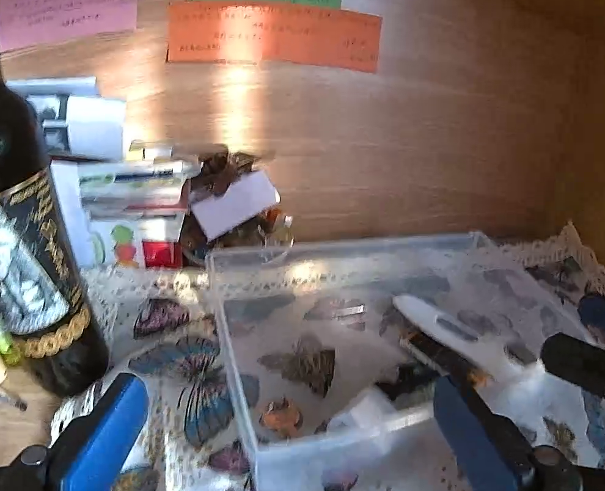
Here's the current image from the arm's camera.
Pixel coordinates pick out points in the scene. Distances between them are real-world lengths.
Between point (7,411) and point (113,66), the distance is 12.2 inches.
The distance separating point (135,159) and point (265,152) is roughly 5.6 inches.
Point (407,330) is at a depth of 12.2 inches.
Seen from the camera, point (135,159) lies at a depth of 10.8 inches.
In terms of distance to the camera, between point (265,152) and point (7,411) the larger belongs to point (265,152).
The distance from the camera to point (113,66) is 11.3 inches.
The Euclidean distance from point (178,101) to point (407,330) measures 11.7 inches.
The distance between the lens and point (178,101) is 12.8 inches.
